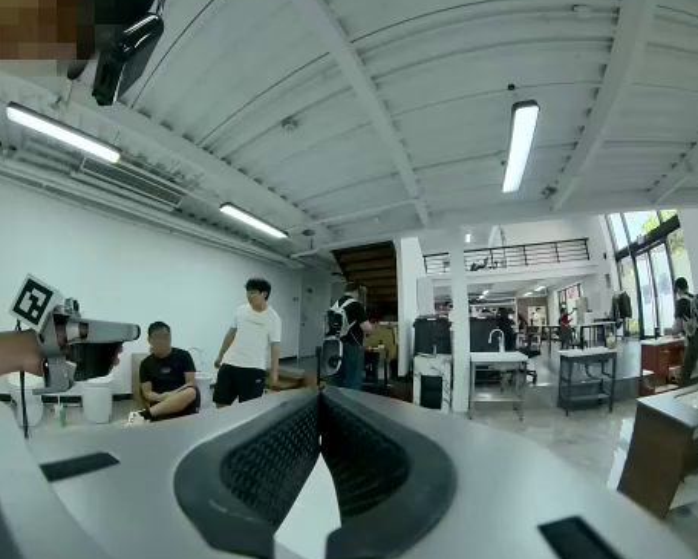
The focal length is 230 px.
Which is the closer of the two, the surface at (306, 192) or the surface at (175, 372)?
It's the surface at (175, 372).

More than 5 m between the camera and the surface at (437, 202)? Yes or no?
no

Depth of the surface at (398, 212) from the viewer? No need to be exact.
3.4 m or so.

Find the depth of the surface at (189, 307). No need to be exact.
The surface at (189, 307) sits about 3.0 m away.

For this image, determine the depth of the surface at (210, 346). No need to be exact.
Roughly 3.3 m.

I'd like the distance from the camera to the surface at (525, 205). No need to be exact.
2.8 m or so.

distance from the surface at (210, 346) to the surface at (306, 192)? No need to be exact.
About 2.8 m, straight-line.

